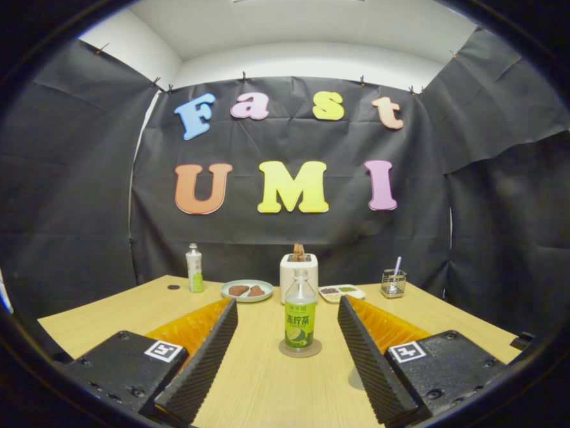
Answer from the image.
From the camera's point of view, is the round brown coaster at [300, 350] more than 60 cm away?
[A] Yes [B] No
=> [B] No
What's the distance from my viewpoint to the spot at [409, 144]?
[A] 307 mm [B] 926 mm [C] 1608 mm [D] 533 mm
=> [B] 926 mm
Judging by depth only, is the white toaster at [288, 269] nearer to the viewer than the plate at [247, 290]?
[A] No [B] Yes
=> [B] Yes
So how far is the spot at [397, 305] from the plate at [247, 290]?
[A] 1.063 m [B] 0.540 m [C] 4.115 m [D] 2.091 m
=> [B] 0.540 m
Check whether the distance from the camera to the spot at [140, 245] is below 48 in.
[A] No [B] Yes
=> [B] Yes
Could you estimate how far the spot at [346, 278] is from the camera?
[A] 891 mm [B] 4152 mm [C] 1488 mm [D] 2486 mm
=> [A] 891 mm
